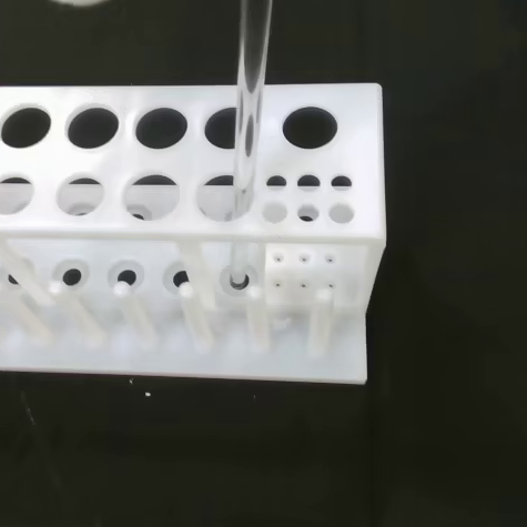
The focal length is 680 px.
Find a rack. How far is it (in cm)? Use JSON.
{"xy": [365, 144], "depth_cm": 26.3}
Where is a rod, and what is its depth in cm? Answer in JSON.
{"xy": [252, 111], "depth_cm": 20.8}
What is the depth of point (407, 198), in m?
0.353
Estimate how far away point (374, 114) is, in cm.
26.9
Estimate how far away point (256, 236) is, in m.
0.250
